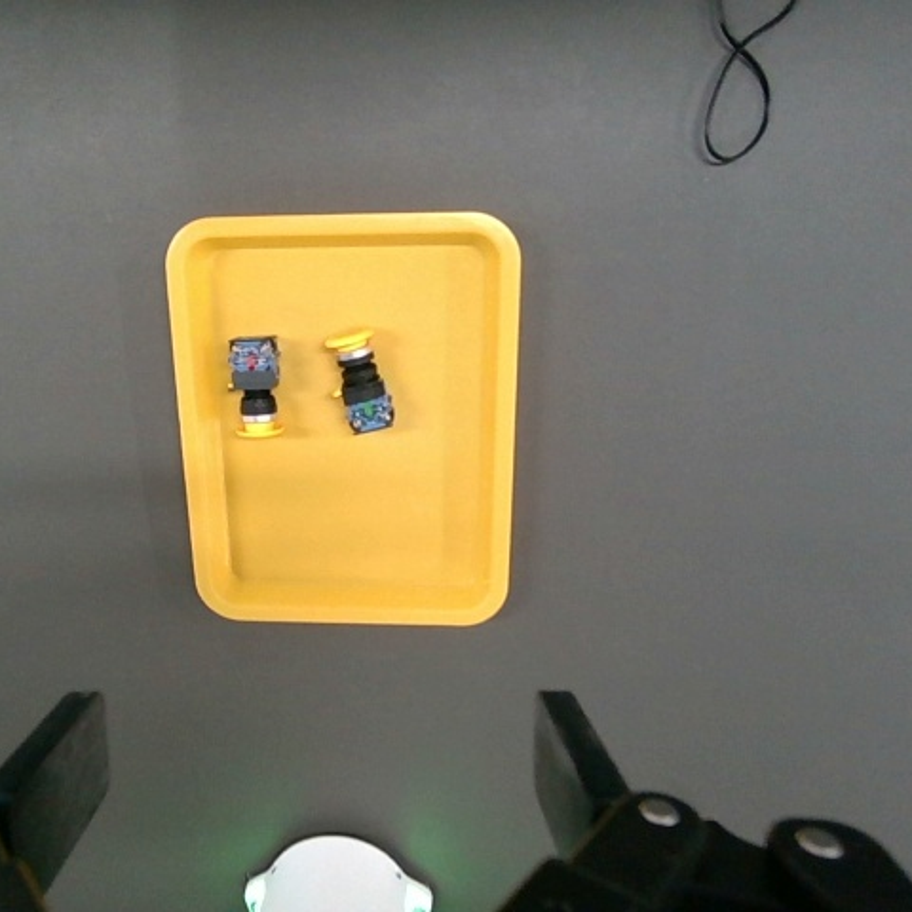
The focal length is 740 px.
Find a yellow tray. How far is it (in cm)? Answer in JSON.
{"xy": [331, 523], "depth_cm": 63.7}
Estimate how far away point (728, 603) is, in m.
0.626
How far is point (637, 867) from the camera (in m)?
0.092
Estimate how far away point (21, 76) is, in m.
0.556
